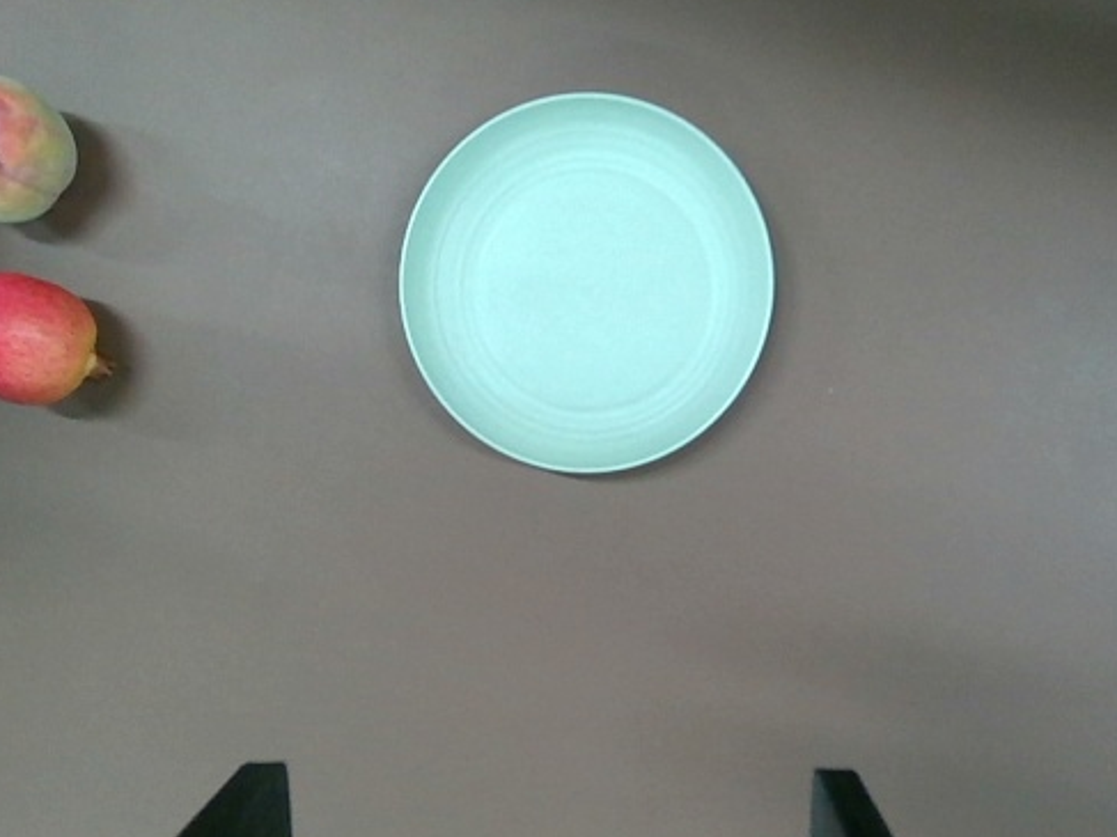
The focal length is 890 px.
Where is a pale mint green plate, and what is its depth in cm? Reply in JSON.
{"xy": [590, 271], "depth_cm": 55.4}
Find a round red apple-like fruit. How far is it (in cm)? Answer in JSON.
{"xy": [19, 335], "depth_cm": 51.2}
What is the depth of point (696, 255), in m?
0.55
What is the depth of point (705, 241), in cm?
54.9
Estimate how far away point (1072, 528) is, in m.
0.56
